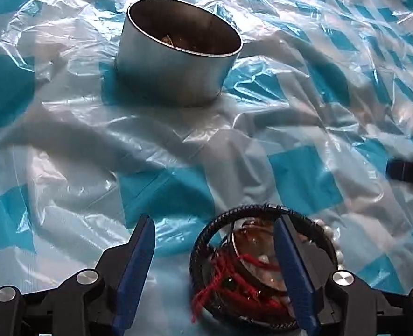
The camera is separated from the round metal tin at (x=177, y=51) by 18.0 cm.
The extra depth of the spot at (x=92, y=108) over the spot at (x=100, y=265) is 8.8 cm.
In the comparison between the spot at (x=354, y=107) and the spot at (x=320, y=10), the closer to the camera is the spot at (x=354, y=107).
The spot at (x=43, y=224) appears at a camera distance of 13.0 cm.
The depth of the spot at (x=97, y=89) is 19.2 cm.
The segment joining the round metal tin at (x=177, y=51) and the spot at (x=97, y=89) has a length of 6.4 cm.
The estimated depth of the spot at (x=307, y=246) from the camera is 9.7 cm.
